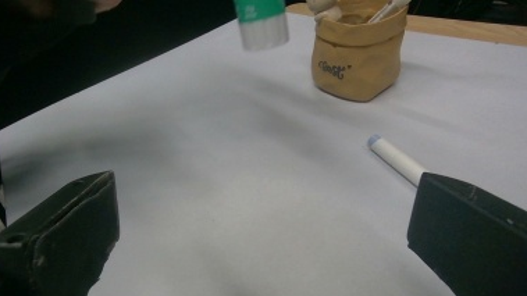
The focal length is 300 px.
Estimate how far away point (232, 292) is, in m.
0.18
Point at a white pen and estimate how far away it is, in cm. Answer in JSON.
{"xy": [392, 156], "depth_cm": 22.4}
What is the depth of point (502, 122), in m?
0.24
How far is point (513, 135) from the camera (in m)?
0.23
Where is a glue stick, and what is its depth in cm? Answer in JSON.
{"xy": [270, 35], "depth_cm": 15.5}
